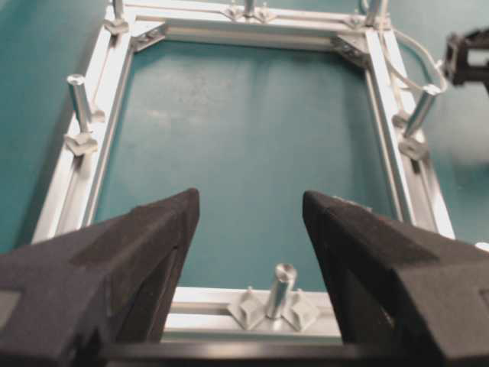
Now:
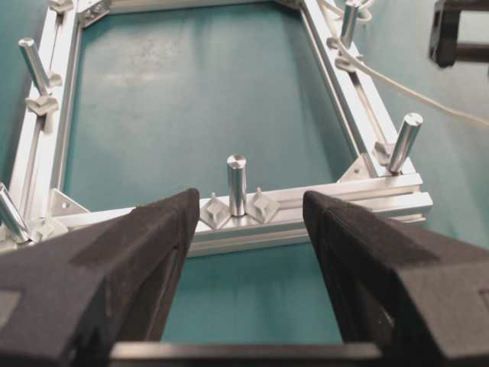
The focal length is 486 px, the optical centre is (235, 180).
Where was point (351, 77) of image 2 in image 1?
[412, 165]
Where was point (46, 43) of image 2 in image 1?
[94, 67]
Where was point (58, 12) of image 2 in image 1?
[112, 33]
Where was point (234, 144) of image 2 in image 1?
[277, 218]
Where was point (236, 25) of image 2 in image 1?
[295, 74]
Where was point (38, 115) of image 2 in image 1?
[75, 155]
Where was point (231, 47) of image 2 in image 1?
[286, 99]
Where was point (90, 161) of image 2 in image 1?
[121, 212]
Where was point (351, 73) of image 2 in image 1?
[413, 161]
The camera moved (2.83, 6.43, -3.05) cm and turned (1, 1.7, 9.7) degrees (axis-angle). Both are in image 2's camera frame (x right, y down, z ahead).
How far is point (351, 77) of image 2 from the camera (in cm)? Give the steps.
Same point in image 1: (412, 165)
Lens distortion: small
Corrected for the turn = (412, 165) rotated by (-1, -1.7, -9.7) degrees = (391, 145)
Shift in y = 145 − 77 = 68 px
Pixels from centre = 145 − 180 = -35 px
Depth = (focal length × move down − pixels from centre × move ahead) ÷ shift = (486 × 6.43 − (-35) × (-3.05)) ÷ 68 = (3124.98 − 106.75) ÷ 68 = 3018.23 ÷ 68 = 44.4 cm
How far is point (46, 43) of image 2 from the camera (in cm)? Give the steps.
Same point in image 1: (94, 67)
Lens distortion: small
Corrected for the turn = (94, 67) rotated by (-1, -1.7, -9.7) degrees = (62, 102)
Shift in y = 102 − 43 = 59 px
Pixels from centre = 102 − 180 = -78 px
Depth = (focal length × move down − pixels from centre × move ahead) ÷ shift = (486 × 6.43 − (-78) × (-3.05)) ÷ 59 = (3124.98 − 237.9) ÷ 59 = 2887.08 ÷ 59 = 48.9 cm
